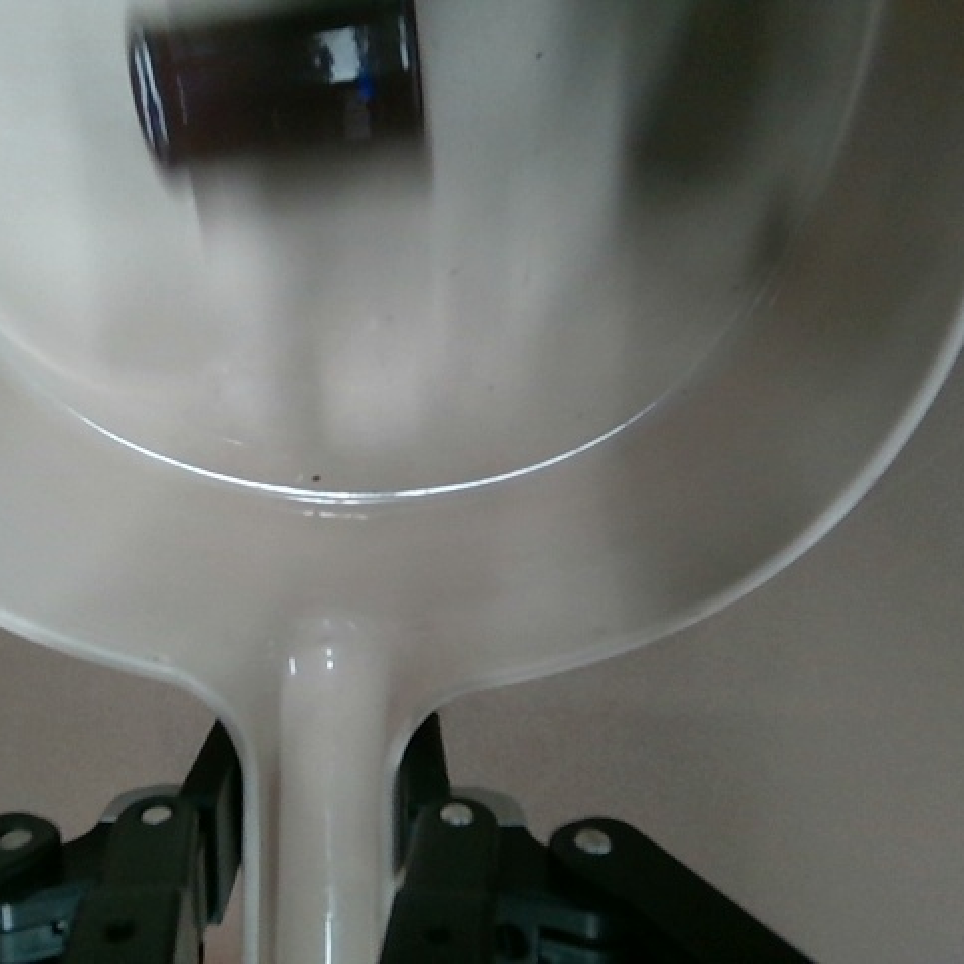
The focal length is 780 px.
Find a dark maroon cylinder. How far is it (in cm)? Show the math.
Position in the image: (280, 79)
Opposite edges: (133, 99), (420, 67)
Size in the image = √((420 − 133)² + (99 − 67)²) = 289 px
Real size ≈ 5.9 cm
Distance = focal length × real size ÷ size in the image = 780 × 5.9 ÷ 289 = 15.9 cm
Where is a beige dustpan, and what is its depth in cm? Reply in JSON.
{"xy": [328, 400], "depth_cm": 17.6}
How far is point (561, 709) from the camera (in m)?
0.213
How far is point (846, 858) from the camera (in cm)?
22.7
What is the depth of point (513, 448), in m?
0.177
